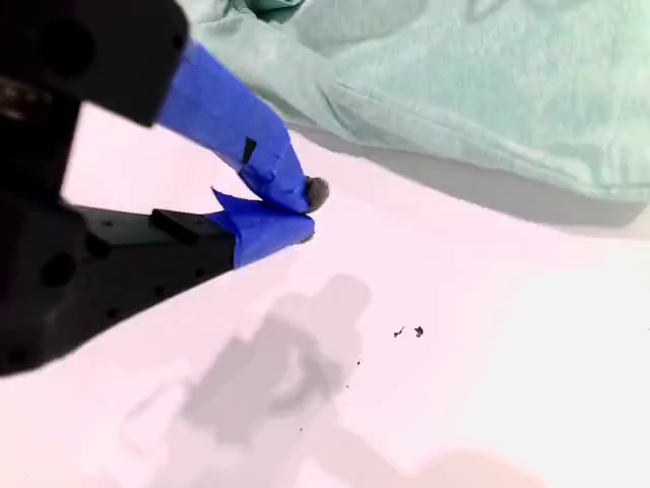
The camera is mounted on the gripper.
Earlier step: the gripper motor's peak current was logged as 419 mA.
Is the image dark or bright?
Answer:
Bright, washed out in places
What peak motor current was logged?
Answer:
The logged peak motor current was 419 mA.
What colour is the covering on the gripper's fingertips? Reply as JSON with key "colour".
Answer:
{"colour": "blue"}
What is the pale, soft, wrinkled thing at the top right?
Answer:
A piece of fabric
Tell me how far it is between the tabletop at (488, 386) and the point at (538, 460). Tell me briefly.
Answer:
Around 2.2 centimetres.
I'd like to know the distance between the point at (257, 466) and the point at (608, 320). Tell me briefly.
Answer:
~11.8 centimetres
